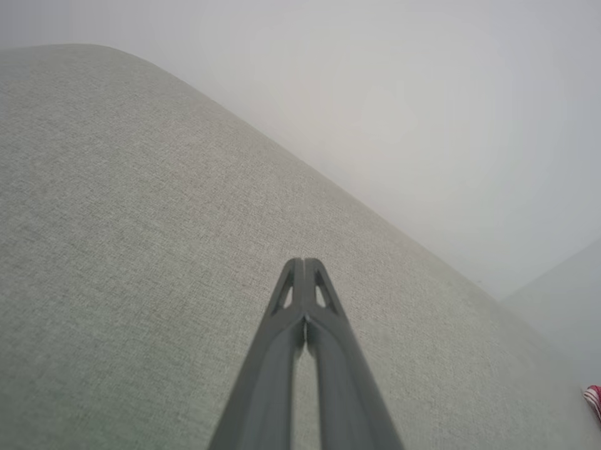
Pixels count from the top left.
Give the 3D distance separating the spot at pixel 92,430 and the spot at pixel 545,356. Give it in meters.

0.589 m

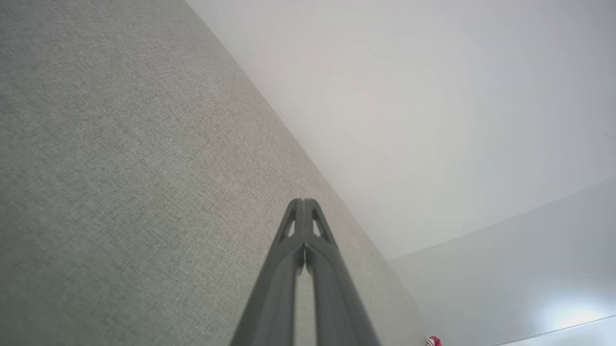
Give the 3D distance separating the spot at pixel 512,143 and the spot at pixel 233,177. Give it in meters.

0.629 m

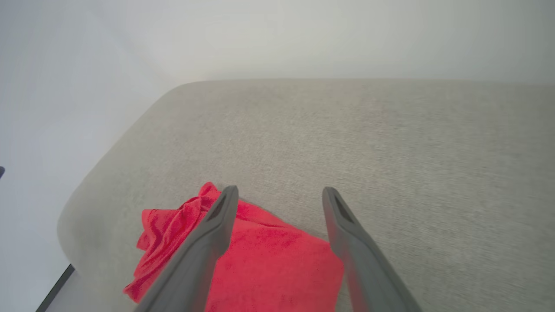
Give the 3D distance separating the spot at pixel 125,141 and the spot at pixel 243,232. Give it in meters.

0.521 m

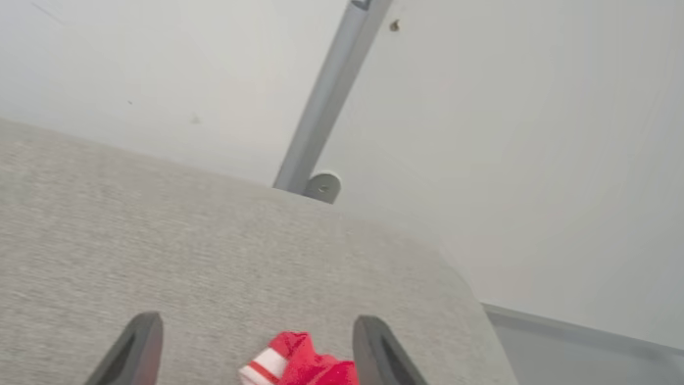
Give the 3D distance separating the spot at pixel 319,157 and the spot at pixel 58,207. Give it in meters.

0.393 m

